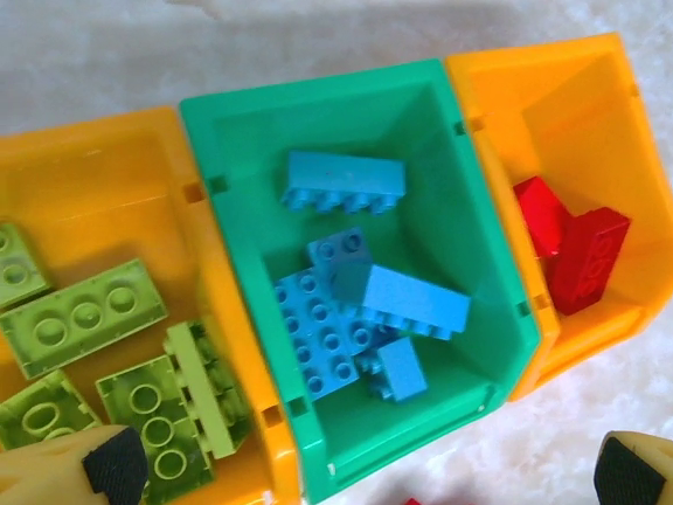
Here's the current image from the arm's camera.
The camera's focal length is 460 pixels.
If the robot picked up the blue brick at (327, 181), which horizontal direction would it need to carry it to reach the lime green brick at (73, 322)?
left
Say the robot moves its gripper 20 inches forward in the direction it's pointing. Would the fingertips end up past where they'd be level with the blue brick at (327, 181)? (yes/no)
Yes.
